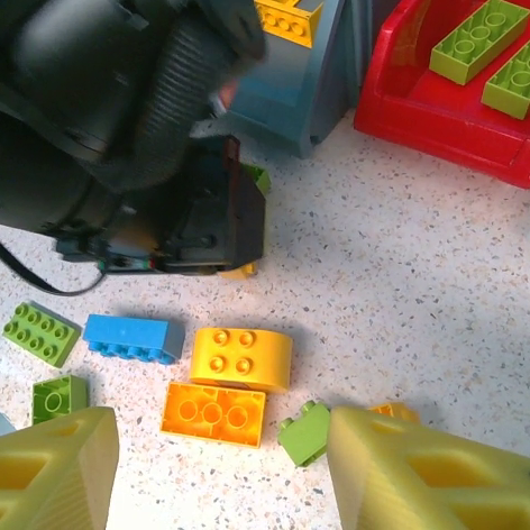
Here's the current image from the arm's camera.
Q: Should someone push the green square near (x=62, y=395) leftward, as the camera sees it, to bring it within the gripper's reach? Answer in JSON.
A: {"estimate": "no"}
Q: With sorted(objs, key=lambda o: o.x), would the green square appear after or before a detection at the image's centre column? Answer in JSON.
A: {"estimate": "before"}
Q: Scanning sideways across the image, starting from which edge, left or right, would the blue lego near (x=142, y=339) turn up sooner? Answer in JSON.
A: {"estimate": "left"}
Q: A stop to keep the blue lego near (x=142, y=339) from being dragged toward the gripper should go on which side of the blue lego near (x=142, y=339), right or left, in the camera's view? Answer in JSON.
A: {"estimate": "right"}
